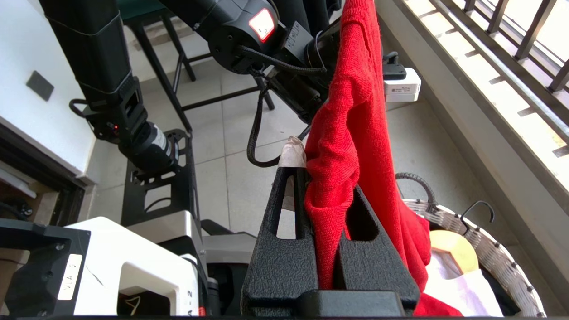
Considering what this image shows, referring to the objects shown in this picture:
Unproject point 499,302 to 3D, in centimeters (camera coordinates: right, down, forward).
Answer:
(37.1, 24.6, 49.9)

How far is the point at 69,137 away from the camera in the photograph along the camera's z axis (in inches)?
51.27

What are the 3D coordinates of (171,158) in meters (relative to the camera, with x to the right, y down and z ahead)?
(-0.241, -0.003, 0.627)

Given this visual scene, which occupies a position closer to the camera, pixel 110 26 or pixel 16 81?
pixel 110 26

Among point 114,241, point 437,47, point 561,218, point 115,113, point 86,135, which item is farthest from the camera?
point 86,135

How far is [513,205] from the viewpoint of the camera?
0.782 metres

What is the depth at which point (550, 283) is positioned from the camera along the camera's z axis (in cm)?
71.9

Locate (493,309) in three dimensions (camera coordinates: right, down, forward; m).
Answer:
(0.336, 0.241, 0.467)

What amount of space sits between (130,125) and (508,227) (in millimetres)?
988

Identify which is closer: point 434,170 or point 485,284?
point 485,284

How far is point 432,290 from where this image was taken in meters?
0.498

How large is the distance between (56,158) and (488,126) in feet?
5.171

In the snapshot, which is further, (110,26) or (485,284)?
(485,284)

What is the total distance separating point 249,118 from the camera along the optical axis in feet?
4.420

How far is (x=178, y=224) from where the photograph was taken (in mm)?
544

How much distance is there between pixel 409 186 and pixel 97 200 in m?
1.275

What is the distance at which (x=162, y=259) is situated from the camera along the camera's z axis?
16.24 inches

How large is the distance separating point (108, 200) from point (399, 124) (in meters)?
1.255

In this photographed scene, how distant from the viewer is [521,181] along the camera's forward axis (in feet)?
2.384

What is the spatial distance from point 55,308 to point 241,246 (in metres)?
0.493

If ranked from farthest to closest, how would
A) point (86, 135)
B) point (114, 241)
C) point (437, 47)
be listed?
point (86, 135)
point (437, 47)
point (114, 241)

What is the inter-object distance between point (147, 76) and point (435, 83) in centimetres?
146.3

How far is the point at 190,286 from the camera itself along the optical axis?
472mm
